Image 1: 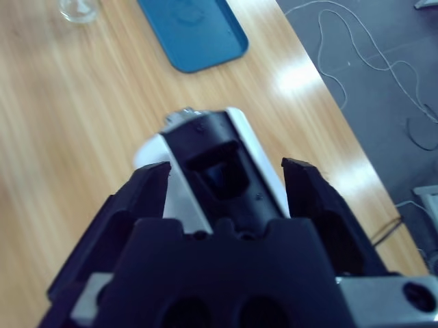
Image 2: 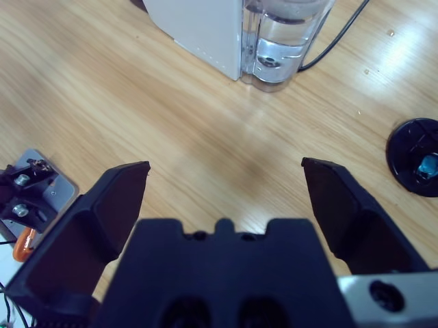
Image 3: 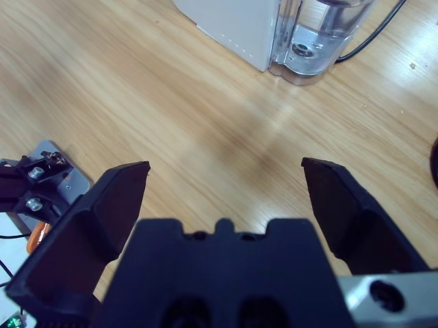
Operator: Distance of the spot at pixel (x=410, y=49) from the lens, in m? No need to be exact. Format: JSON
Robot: {"answer_m": 0.26}
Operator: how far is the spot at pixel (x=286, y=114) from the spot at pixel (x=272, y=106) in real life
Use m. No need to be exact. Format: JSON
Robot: {"answer_m": 0.02}
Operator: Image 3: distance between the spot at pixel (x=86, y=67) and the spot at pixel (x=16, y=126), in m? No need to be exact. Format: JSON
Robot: {"answer_m": 0.15}
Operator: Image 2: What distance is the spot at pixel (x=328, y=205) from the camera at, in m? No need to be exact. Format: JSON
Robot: {"answer_m": 0.09}
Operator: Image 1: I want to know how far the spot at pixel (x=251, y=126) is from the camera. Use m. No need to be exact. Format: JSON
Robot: {"answer_m": 0.39}
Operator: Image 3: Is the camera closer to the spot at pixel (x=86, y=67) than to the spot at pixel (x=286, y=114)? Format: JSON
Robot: {"answer": false}
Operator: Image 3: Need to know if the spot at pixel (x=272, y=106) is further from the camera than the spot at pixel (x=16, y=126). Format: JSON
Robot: {"answer": false}
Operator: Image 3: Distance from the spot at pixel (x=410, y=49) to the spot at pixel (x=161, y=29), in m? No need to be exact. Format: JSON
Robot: {"answer_m": 0.35}
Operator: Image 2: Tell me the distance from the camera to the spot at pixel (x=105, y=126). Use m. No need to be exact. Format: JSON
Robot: {"answer_m": 0.31}
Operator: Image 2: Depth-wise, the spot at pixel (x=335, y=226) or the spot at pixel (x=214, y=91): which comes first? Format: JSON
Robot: {"answer": "spot at pixel (x=335, y=226)"}
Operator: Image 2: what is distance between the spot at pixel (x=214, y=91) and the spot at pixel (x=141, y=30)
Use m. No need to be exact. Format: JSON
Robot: {"answer_m": 0.17}
